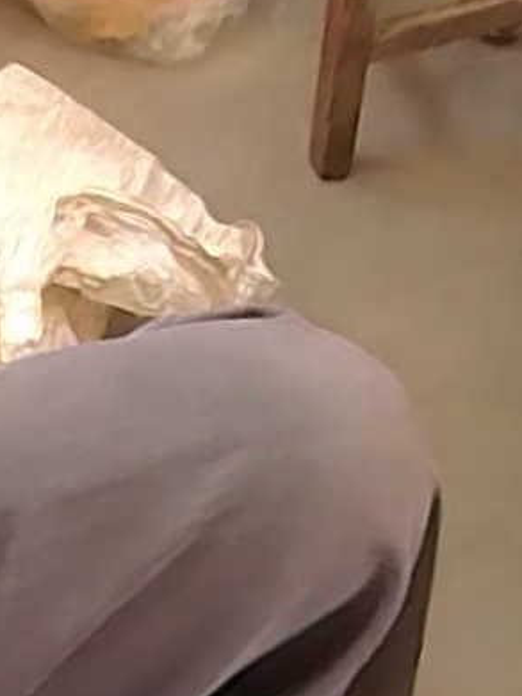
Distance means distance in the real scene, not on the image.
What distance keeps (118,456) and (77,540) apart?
27 mm

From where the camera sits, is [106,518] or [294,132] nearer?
[106,518]

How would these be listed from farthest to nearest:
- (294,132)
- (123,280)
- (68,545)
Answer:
(294,132) > (123,280) > (68,545)

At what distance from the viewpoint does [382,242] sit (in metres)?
1.043

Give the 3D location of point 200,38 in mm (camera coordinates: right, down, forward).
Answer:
(-59, -301, 1165)

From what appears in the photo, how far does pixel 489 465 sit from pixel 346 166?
1.003ft

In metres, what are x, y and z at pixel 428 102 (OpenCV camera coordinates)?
(0.159, -0.232, 1.145)

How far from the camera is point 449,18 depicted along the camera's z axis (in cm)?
98.6

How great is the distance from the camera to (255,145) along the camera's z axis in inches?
42.44

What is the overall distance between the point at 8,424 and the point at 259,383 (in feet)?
0.262

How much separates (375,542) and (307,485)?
29mm

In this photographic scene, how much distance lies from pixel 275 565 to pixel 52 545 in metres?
0.068

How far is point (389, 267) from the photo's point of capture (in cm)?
102.6

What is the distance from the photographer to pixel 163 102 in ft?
3.698

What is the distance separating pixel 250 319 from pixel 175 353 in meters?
0.030

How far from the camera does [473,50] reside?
3.881 feet

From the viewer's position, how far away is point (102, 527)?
37.1 centimetres

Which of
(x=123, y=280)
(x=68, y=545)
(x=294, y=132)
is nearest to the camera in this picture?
(x=68, y=545)

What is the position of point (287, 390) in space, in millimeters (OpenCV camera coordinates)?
(8, 13, 389)

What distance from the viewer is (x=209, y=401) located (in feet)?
1.263

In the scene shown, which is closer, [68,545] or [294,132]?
[68,545]

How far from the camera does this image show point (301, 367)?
0.398m
